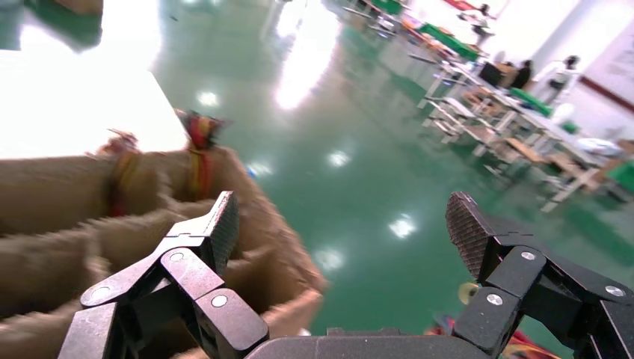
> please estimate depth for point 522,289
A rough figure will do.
85 mm
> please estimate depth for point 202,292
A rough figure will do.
85 mm
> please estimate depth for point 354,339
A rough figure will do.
66 mm
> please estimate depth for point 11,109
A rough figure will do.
667 mm
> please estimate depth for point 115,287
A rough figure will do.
87 mm
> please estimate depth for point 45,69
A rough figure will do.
787 mm
